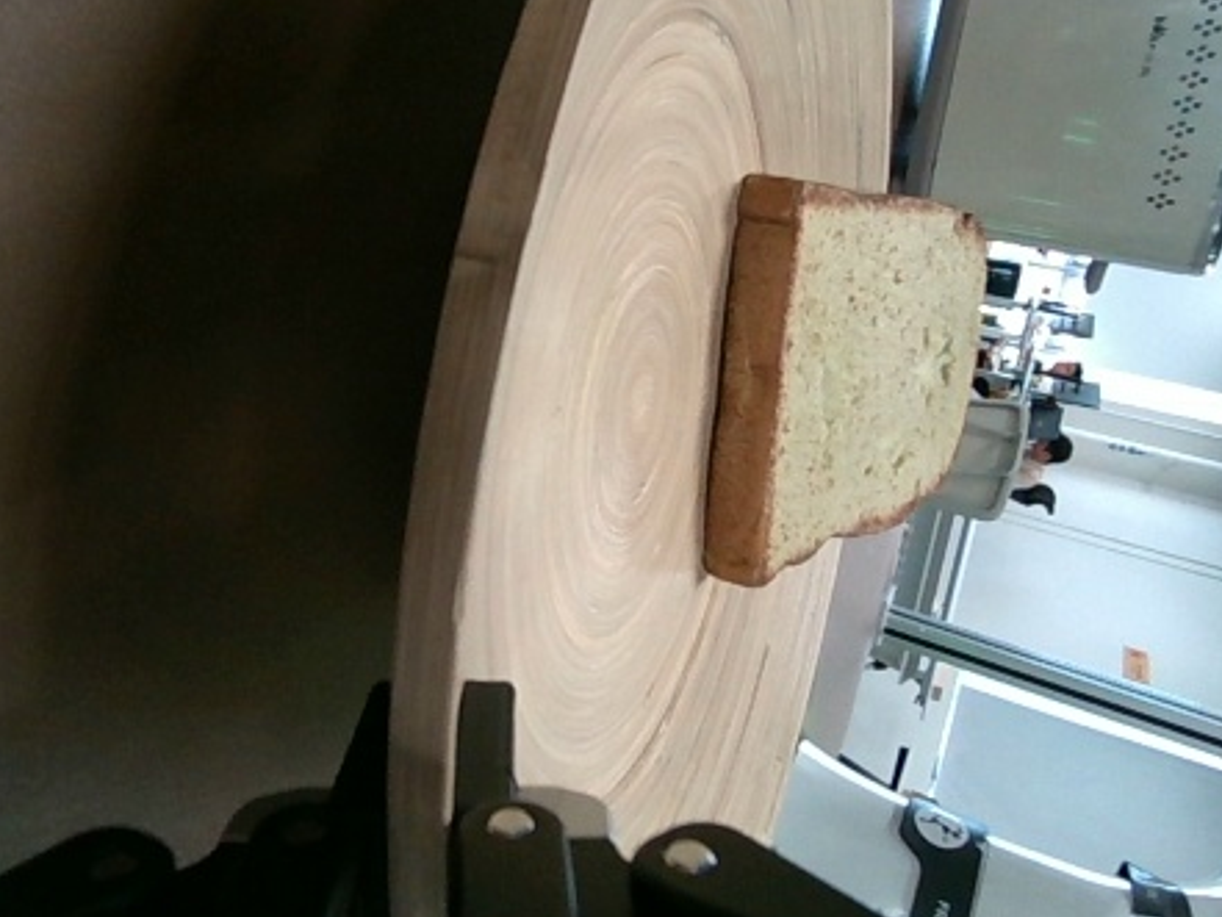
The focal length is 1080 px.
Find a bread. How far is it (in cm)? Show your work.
Pixel: (852, 286)
Edge pixels: (827, 537), (866, 196)
Apparent size = √((866 − 827)² + (537 − 196)²) = 343 px
True size ≈ 9.8 cm
Depth = focal length × true size / apparent size = 1080 × 9.8 / 343 = 30.9 cm
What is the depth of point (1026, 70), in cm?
59.6
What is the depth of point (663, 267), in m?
0.241
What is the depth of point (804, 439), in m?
0.288
